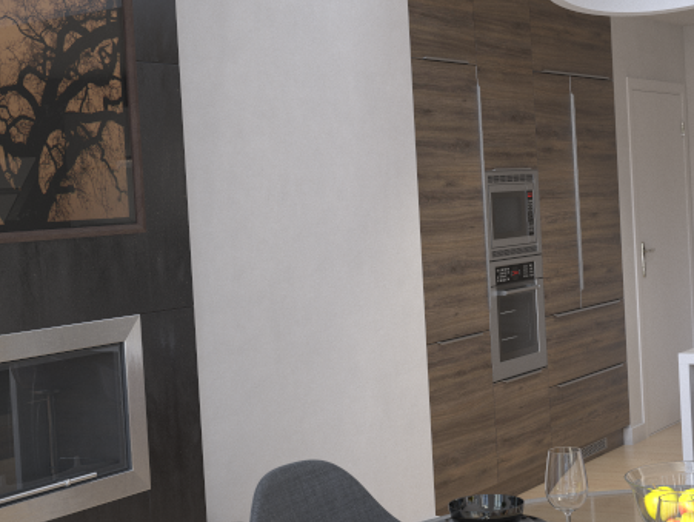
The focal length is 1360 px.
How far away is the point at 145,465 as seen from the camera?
13.0 feet

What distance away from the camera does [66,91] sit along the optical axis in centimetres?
373

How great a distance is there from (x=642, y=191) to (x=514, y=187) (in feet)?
5.49

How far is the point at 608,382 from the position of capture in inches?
299

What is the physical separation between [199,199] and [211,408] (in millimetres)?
723

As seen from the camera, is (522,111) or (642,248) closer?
(522,111)

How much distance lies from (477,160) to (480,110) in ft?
0.79

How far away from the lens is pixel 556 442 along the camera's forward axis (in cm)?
701

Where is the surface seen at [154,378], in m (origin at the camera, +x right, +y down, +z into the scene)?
(-0.56, 0.34, 4.02)

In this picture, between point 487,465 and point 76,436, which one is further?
point 487,465

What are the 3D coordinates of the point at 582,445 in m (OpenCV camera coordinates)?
(1.28, 1.00, 7.37)

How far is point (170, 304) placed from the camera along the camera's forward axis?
409 centimetres

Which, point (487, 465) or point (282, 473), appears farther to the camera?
point (487, 465)

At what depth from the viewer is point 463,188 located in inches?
246

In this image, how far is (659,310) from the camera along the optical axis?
826 centimetres

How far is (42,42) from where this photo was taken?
366 cm

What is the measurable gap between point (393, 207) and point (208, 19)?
1341 mm

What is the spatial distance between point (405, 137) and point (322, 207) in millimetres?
706

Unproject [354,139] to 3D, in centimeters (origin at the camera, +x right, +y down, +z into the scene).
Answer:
(3, -49, 551)

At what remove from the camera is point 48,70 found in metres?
3.68

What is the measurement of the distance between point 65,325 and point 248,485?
1388 millimetres

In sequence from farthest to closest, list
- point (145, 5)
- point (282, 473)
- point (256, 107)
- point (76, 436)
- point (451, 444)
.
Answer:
1. point (451, 444)
2. point (256, 107)
3. point (145, 5)
4. point (76, 436)
5. point (282, 473)

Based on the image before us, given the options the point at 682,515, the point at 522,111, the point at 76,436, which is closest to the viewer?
the point at 682,515
